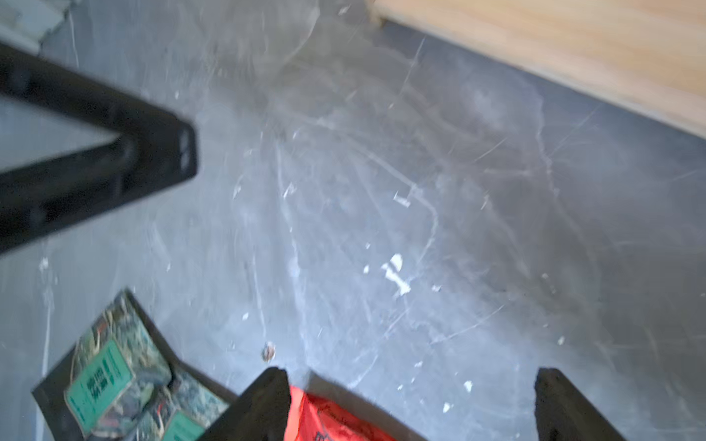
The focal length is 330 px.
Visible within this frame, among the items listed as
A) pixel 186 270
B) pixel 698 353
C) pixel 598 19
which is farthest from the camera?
pixel 186 270

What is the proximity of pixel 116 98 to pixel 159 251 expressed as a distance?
221mm

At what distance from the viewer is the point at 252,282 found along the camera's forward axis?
0.841 ft

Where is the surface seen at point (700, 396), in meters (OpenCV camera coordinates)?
(0.188, 0.089, 0.160)

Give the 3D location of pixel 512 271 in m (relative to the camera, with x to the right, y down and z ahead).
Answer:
(0.101, 0.030, 0.201)

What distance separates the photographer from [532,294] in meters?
0.195

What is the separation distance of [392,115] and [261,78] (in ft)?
0.395

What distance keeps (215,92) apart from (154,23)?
4.26 inches

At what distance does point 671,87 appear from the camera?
16.7 centimetres

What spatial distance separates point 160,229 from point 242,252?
0.075m

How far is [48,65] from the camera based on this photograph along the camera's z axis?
80 mm

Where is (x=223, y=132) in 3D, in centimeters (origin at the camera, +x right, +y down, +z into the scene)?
(-10.3, -6.9, 29.0)

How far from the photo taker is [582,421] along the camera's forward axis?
6.7 centimetres

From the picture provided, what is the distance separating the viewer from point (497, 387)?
0.194m

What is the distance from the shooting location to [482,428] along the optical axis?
19.3 cm

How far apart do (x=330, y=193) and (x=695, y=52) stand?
25.0 cm

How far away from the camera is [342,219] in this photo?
24.3 cm

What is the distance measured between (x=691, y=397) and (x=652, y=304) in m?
0.047

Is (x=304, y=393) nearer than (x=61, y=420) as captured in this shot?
Yes

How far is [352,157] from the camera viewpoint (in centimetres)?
25.0

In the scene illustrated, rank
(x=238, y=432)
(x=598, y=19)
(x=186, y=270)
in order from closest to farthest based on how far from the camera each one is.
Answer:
(x=238, y=432)
(x=598, y=19)
(x=186, y=270)

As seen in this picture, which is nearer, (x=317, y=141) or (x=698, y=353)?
(x=698, y=353)

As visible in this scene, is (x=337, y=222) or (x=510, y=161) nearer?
(x=510, y=161)
